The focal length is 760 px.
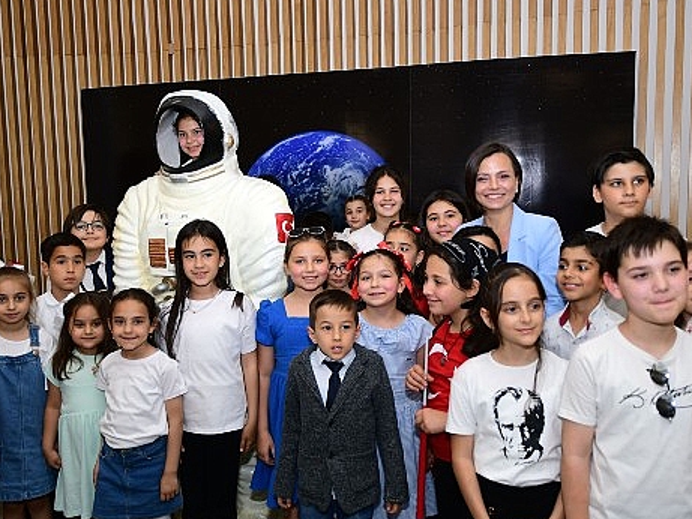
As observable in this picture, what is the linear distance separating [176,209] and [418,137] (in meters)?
1.53

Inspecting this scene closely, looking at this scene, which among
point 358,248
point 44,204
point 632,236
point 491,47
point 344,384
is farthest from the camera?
point 44,204

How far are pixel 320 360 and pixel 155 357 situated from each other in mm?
634

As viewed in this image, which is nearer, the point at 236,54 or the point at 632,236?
the point at 632,236

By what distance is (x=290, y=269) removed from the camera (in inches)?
112

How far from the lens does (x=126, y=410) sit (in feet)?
8.71

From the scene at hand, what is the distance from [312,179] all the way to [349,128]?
1.25 ft

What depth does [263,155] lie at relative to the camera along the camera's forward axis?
181 inches

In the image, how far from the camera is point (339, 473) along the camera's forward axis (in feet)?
7.89

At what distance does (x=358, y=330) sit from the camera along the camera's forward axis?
2.52 m

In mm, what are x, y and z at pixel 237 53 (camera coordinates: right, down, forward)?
(-679, -1296, 4728)

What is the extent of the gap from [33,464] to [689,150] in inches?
135

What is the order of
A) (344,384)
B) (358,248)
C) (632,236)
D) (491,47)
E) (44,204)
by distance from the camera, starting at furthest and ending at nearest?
(44,204)
(491,47)
(358,248)
(344,384)
(632,236)

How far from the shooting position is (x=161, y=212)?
3435mm

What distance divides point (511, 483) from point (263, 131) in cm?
304

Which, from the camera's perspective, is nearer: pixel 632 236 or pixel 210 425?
pixel 632 236

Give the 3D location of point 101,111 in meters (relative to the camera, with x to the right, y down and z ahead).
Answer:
(-1.59, -0.96, 4.87)

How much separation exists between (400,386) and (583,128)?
1.99m

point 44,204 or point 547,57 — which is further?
point 44,204

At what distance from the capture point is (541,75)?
158 inches

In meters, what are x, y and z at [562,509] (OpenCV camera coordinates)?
(0.58, 0.67, 2.05)

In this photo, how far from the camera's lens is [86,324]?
280cm

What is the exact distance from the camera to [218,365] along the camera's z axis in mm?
2822
